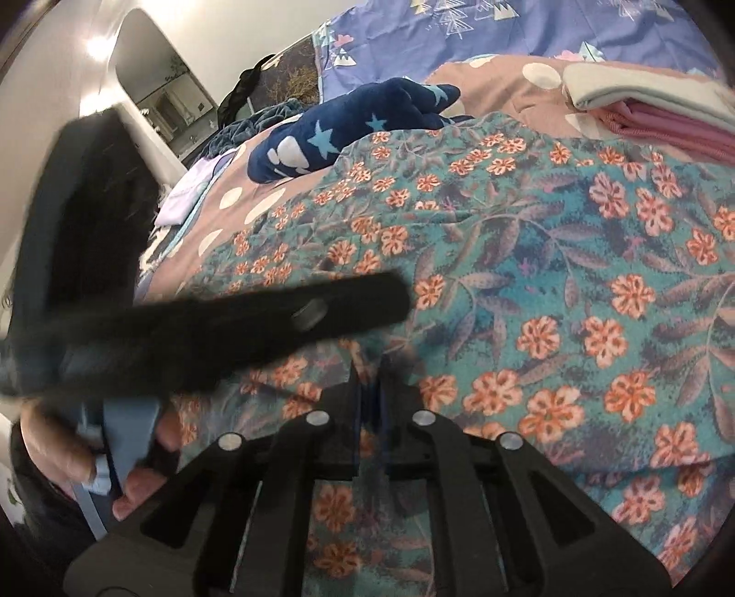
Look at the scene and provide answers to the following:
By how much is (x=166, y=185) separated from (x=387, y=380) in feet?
11.342

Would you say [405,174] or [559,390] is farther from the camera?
[405,174]

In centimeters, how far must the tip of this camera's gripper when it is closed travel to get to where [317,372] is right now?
2.6

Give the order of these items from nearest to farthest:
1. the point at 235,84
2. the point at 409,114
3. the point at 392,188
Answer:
the point at 392,188, the point at 409,114, the point at 235,84

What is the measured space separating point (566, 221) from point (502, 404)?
0.299 feet

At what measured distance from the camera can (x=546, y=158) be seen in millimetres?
134

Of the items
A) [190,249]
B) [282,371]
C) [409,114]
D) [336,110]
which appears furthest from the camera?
[190,249]

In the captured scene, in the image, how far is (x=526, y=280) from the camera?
0.106 meters

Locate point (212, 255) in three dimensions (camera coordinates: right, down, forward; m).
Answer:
(-0.186, -0.043, 0.299)

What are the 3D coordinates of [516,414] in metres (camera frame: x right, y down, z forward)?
(0.050, 0.041, 0.079)

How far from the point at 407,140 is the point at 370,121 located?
91mm

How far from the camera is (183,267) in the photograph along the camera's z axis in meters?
0.471

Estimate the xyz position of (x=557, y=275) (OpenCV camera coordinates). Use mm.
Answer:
(79, -7, 98)

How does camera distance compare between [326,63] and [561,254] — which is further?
[326,63]

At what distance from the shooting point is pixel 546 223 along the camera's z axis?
0.374 ft

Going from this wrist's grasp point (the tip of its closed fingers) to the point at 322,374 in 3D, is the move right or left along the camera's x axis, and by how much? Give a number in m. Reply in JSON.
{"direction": "left", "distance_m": 0.023}

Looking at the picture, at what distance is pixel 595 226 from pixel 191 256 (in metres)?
0.608

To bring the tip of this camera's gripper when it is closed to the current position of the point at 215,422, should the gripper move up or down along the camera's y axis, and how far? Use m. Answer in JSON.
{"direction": "down", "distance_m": 0.045}

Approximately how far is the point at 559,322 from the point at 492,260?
4.4 centimetres

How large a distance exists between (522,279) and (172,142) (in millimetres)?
4016

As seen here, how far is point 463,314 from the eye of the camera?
0.113 meters

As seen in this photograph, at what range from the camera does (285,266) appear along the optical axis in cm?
20.9

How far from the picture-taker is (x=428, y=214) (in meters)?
0.160

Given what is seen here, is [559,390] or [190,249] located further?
[190,249]

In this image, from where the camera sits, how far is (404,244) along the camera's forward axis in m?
0.157

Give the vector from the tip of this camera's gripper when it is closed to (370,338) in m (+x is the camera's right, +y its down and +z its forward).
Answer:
(0.000, -0.015, 0.001)

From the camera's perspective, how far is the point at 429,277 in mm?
134
